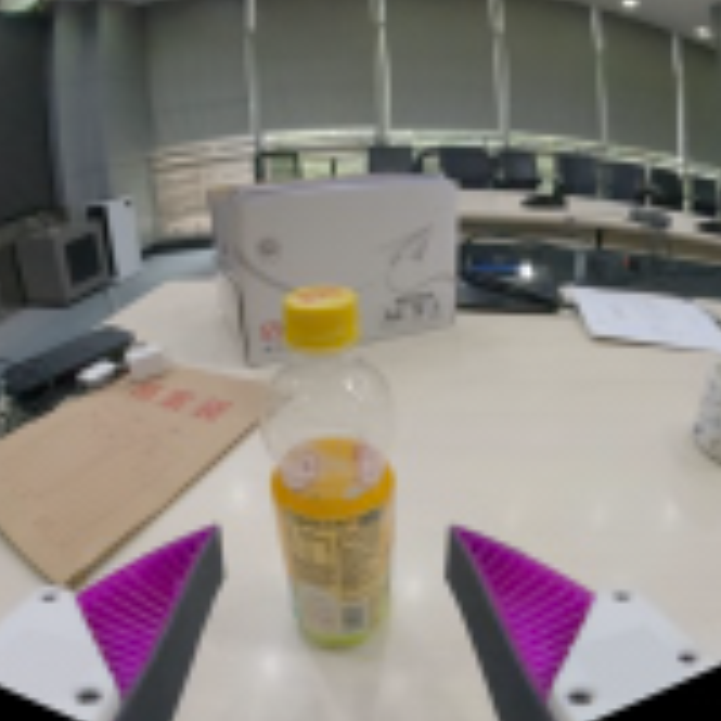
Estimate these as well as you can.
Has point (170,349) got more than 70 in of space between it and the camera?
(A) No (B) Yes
A
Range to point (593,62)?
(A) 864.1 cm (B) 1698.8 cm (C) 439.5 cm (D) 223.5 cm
C
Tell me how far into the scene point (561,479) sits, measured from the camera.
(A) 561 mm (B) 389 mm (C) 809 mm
B
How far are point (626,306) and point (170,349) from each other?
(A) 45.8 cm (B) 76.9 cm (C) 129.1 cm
B
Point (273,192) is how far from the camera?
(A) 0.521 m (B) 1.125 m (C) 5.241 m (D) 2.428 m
A
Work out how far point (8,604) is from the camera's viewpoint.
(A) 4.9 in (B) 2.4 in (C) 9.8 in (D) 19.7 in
C
